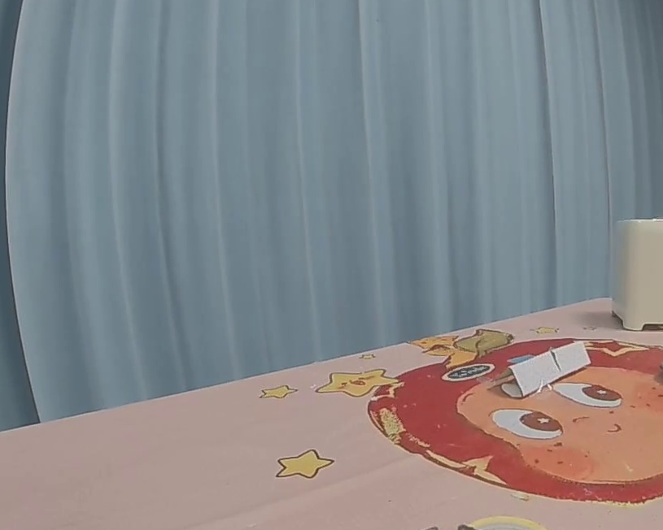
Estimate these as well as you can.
Q: Tell me how far into the scene pixel 137,207 sits, measured from the camera. Measure in cm. Number only.
A: 90.0
Q: Judge whether pixel 528,286 lies more than 70 cm away from the camera.
A: yes
Q: Along the viewing direction, how far away is pixel 434,361 in cm? Number only.
A: 46.4
